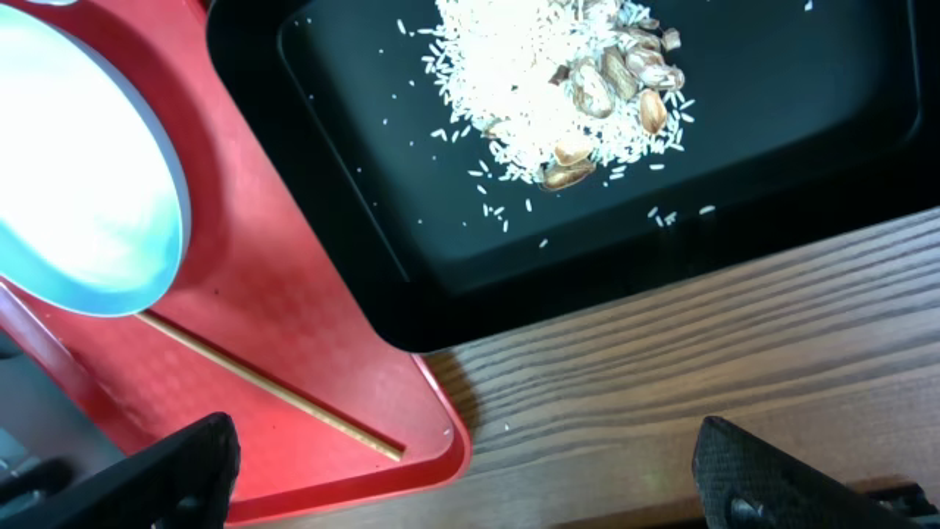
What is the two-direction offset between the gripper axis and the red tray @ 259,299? left 134 millimeters, down 77 millimeters
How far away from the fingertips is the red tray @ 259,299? 251 millimeters
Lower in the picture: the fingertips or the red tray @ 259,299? the fingertips
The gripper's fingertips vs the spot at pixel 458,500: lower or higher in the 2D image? higher
